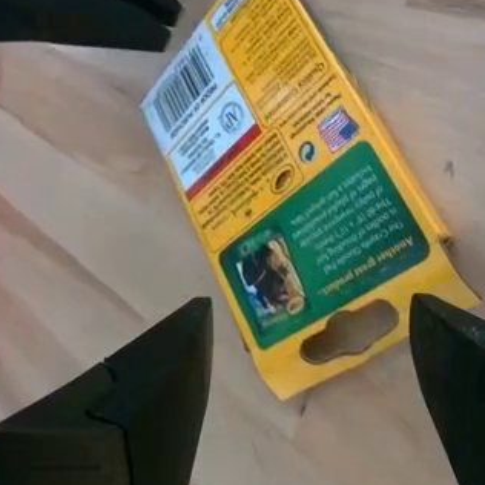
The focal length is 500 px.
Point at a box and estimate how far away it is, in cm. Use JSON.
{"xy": [323, 230], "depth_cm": 13.3}
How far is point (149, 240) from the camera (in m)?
0.196
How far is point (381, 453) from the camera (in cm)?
13.9
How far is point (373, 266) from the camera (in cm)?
12.4
